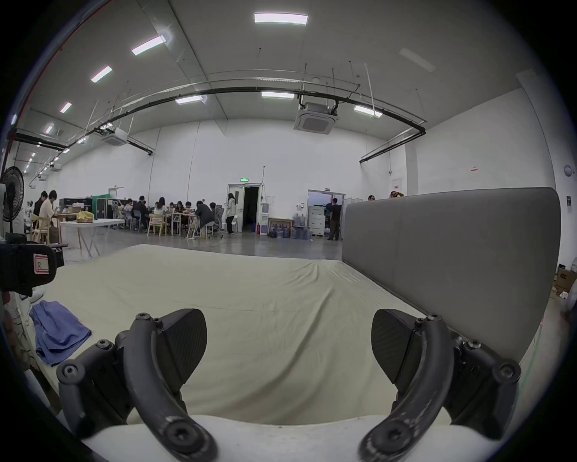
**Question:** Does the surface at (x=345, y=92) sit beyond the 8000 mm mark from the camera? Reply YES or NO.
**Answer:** NO

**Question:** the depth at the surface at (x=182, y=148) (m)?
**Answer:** 6.556 m

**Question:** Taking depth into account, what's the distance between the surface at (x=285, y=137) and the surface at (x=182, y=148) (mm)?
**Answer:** 4961 mm

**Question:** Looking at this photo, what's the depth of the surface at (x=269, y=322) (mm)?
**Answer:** 523 mm

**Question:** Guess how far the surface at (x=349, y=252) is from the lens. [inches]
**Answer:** 52.3 in

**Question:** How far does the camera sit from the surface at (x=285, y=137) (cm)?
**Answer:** 696.4 cm

